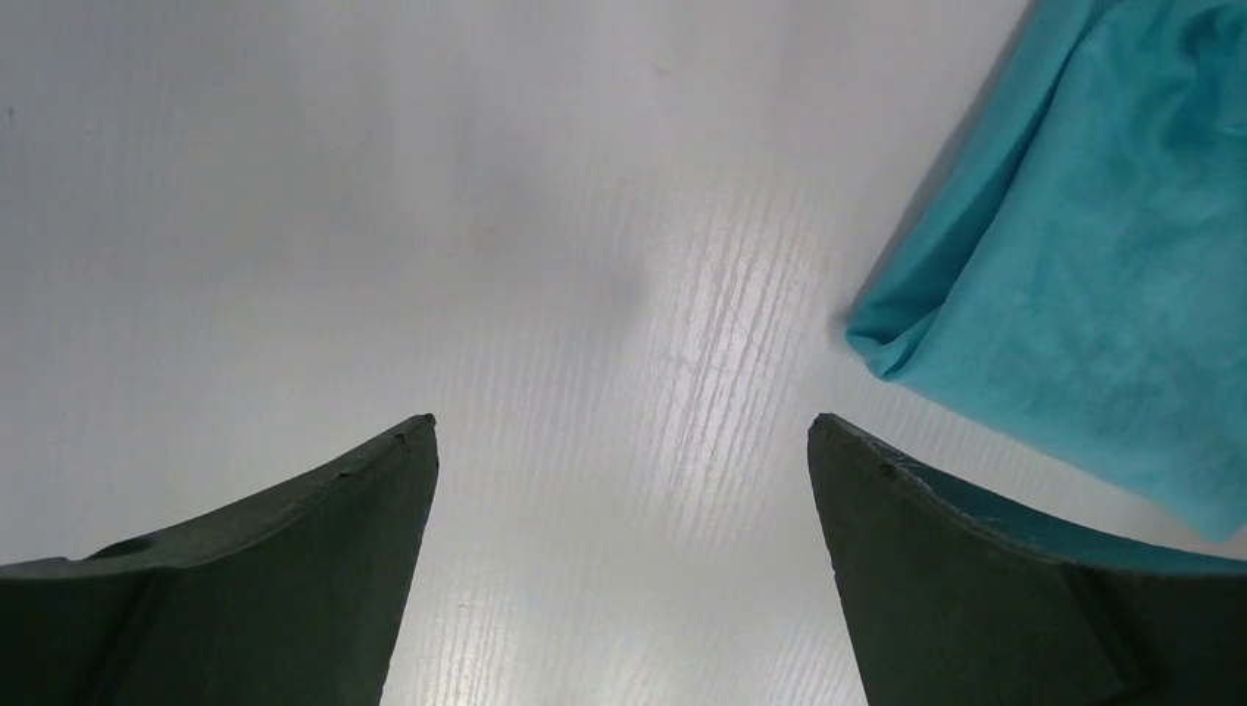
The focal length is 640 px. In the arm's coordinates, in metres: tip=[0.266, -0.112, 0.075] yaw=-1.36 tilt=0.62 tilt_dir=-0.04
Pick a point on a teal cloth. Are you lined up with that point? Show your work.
Teal cloth: pixel (1050, 315)
Going straight down, the gripper lands at: (588, 357)
Offset right in the picture ≈ 0.158 m
Offset up in the picture ≈ 0.012 m
Picture right, in the arm's axes = (cos(yaw), sin(yaw)) = (cos(-1.36), sin(-1.36)) = (0.209, -0.978)
Picture up, in the arm's axes = (-sin(yaw), cos(yaw)) = (0.978, 0.209)
Move = offset right · picture right + offset up · picture up = 0.158 · (0.209, -0.978) + 0.012 · (0.978, 0.209) = (0.045, -0.152) m
Target = tip + move = (0.266, -0.112) + (0.045, -0.152) = (0.311, -0.264) m
Length of the move = √(0.045² + (-0.152)²) = 0.159 m
Lined up (within 0.02 m)? 0.159 ≥ 0.02, so no
